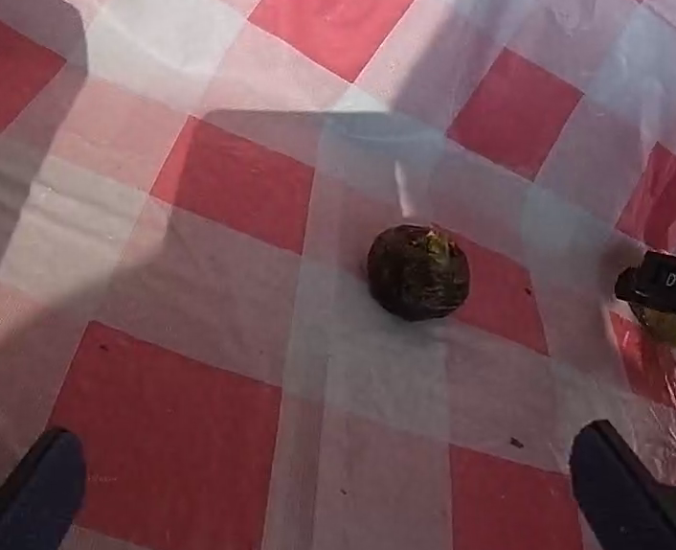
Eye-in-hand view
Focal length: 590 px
The distance from the camera to point column 146, row 462 is 132 mm.
The distance from the camera to point column 390, row 354 is 196 mm.
The distance from the camera to point column 448, row 455 is 179 mm.
